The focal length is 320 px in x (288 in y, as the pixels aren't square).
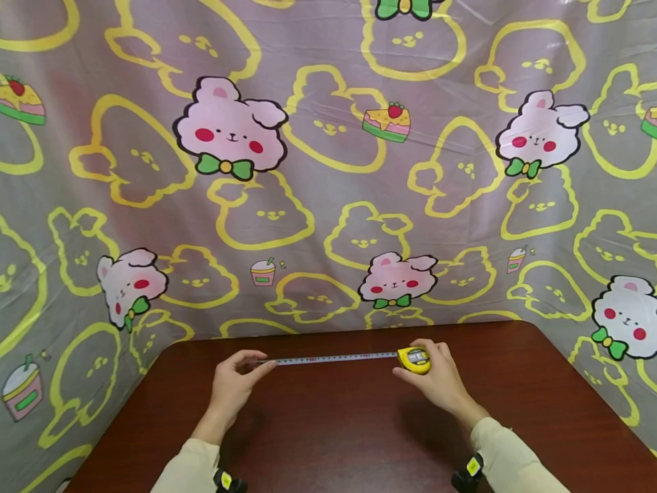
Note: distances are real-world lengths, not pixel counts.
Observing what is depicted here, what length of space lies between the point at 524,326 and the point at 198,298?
2.872 feet

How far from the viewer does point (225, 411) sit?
0.523 metres

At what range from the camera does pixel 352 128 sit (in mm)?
595

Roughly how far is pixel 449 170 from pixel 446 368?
417 millimetres

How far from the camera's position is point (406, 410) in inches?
25.21

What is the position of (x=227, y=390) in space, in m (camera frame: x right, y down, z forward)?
(-0.158, 0.255, 0.541)

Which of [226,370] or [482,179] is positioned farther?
[482,179]

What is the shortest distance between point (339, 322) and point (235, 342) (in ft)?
0.945

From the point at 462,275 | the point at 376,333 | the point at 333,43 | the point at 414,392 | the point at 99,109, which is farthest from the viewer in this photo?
the point at 376,333

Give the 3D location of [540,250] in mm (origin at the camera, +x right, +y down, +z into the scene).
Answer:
(530, 11, 744)

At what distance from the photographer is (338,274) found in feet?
2.507

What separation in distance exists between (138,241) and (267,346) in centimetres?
41.3

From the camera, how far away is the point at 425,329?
2.839ft

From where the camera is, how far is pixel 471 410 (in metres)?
0.469

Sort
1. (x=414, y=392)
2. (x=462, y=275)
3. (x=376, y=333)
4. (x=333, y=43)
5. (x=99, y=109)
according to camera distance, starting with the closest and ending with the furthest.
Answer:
(x=333, y=43) → (x=99, y=109) → (x=414, y=392) → (x=462, y=275) → (x=376, y=333)

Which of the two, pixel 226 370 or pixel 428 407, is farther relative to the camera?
pixel 428 407

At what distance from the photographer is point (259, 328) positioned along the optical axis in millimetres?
883

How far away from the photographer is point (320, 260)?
747 millimetres

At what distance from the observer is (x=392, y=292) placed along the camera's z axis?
0.796 m

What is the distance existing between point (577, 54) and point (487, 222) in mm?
389

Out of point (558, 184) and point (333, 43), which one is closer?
point (333, 43)

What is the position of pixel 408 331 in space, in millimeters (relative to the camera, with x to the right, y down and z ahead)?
(221, 259, 863)

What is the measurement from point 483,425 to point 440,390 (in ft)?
0.270
